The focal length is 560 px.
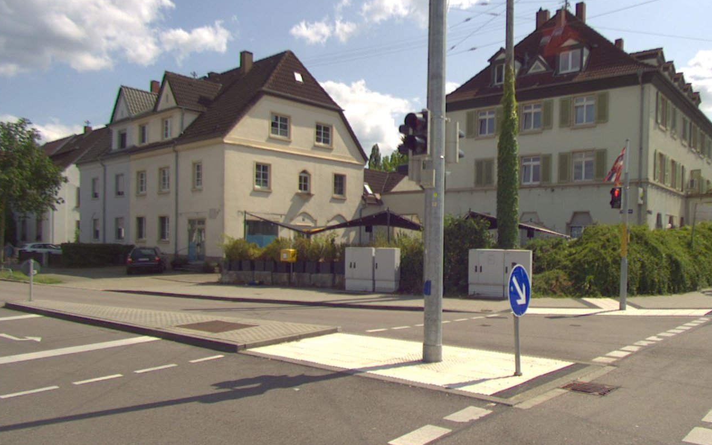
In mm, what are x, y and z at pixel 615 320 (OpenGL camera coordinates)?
(5825, -2139, -11924)

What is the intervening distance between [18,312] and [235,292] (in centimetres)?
719

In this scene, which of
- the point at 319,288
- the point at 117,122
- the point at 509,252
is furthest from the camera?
the point at 117,122

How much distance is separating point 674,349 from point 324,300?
10.4 meters

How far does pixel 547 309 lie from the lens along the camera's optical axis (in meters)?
13.8

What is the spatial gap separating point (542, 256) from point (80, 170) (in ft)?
130

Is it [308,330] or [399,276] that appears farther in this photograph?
[399,276]

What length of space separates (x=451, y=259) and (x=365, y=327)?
28.8 feet

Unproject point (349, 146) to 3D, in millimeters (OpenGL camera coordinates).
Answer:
(-339, 4897, -37560)

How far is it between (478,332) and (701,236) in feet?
54.6

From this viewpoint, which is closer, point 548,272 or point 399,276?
point 548,272

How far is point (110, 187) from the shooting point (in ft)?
138

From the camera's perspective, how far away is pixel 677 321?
38.3 ft

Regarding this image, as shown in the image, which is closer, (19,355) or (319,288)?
(19,355)

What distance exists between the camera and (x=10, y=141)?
3038 centimetres

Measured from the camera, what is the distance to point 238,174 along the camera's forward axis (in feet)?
104

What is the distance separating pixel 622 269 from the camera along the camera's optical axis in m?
16.7

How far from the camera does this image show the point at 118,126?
1632 inches

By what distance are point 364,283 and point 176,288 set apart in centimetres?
769

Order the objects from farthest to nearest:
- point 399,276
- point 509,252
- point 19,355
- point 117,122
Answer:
point 117,122, point 399,276, point 509,252, point 19,355

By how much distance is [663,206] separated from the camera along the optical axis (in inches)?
1161

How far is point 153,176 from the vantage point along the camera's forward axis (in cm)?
3720

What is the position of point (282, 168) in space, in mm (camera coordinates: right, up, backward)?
(-4268, 3059, -33784)
